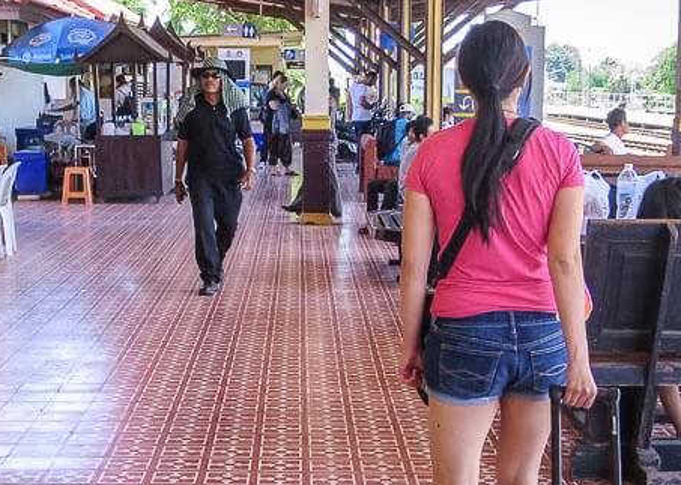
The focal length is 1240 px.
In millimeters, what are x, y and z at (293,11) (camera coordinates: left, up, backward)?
(1211, 5993, -32154)

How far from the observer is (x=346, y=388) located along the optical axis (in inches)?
255

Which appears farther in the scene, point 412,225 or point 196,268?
point 196,268

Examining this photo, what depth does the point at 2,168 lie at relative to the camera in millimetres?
10956

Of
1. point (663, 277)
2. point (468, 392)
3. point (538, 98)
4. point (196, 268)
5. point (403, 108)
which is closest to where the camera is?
point (468, 392)

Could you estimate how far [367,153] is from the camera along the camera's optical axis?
1551 cm

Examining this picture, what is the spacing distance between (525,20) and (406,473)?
44.7 ft

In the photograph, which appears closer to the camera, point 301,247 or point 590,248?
point 590,248

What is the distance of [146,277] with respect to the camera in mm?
9955

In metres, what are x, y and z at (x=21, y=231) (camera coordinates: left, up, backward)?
(3.34, 0.11, -12.88)

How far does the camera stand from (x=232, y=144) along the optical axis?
896cm

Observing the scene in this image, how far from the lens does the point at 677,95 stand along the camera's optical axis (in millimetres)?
13465

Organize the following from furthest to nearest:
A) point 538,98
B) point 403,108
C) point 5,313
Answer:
point 538,98 > point 403,108 > point 5,313

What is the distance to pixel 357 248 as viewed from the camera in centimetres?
1187

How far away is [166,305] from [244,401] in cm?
270

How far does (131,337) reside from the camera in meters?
7.60

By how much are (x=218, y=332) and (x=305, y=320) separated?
0.70 metres

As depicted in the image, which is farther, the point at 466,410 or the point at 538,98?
the point at 538,98

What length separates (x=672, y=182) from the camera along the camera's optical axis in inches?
208

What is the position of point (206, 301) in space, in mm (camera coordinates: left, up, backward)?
(967, -424, -8919)

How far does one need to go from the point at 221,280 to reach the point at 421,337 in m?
6.48

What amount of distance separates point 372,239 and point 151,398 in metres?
6.55

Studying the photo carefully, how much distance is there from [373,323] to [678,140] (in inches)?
251
